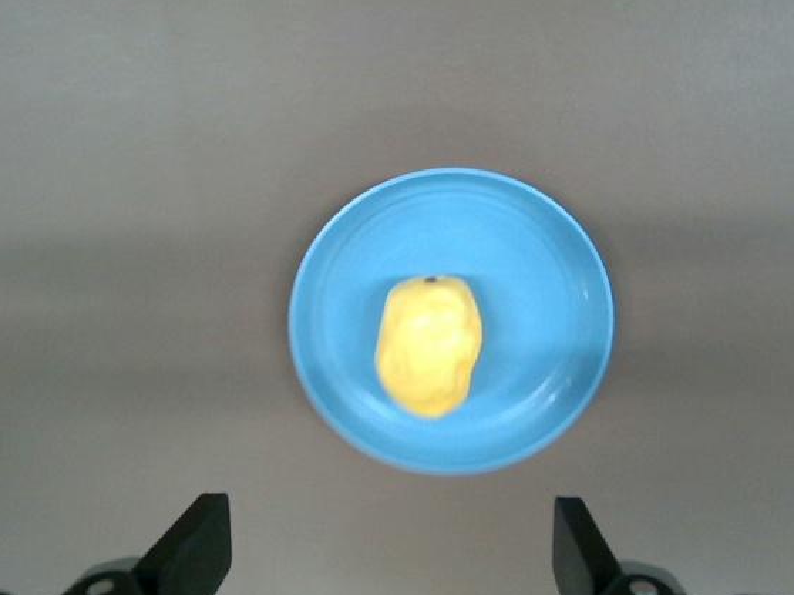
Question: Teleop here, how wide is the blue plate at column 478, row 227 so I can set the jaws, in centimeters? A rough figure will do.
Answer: Around 20 centimeters.

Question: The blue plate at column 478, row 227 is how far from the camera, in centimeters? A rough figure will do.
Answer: Around 34 centimeters.

